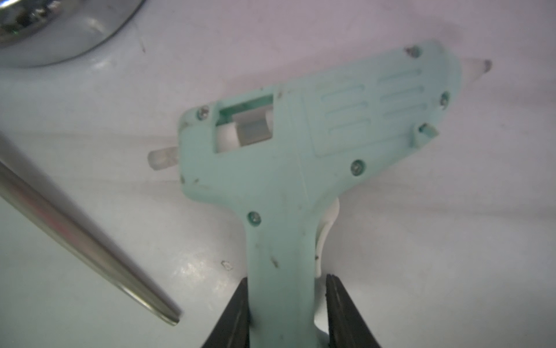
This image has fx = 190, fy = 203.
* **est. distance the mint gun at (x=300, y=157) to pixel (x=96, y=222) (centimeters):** 10.0
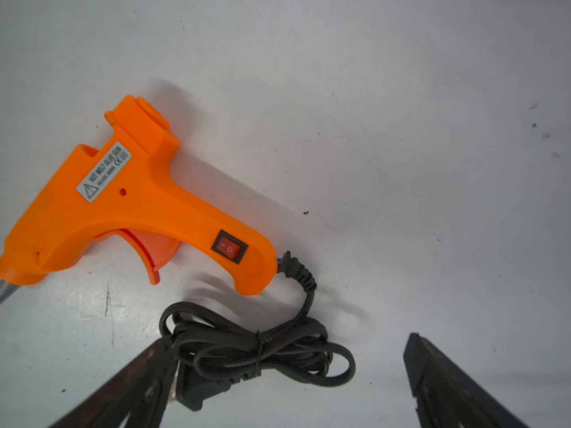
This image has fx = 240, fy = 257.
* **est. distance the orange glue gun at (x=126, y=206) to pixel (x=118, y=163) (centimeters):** 1.8
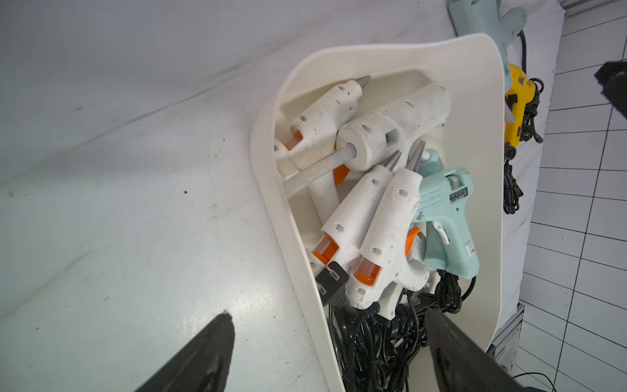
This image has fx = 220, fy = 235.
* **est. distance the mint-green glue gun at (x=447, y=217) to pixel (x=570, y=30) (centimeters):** 66.4
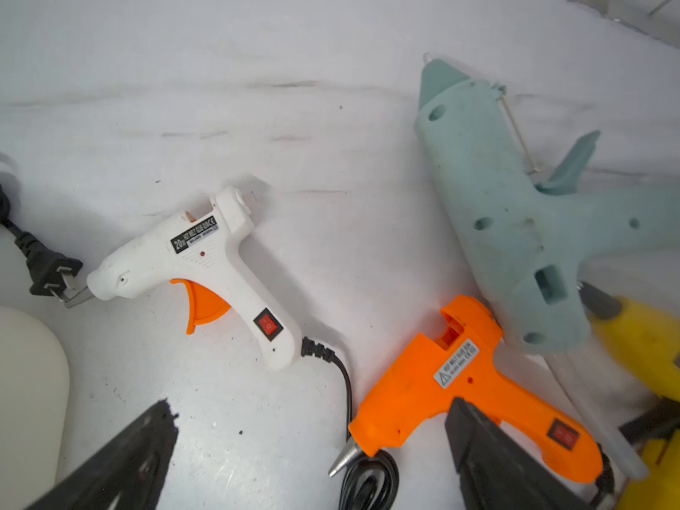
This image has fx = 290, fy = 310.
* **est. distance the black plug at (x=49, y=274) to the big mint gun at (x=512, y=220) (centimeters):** 27.0
